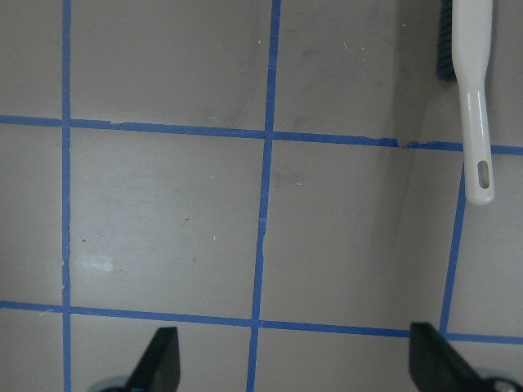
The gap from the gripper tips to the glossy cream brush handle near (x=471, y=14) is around 37.5 cm.
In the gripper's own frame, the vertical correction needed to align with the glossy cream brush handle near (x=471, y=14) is 21.6 cm up.
